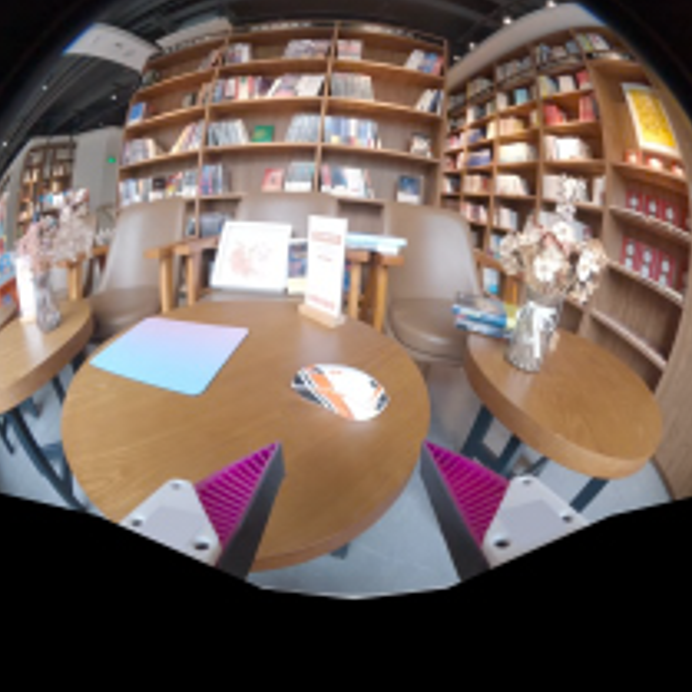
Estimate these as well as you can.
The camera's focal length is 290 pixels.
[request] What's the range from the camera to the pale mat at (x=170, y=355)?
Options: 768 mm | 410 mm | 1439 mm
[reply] 410 mm
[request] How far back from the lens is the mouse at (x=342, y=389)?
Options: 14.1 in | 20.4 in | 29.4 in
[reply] 14.1 in
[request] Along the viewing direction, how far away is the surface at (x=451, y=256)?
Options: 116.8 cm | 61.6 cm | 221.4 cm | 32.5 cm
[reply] 116.8 cm
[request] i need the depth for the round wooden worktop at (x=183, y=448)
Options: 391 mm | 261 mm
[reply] 261 mm
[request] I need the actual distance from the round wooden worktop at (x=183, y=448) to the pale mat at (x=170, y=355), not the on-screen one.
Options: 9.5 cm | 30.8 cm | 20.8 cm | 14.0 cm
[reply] 20.8 cm
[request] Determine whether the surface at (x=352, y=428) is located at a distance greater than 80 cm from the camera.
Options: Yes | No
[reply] No
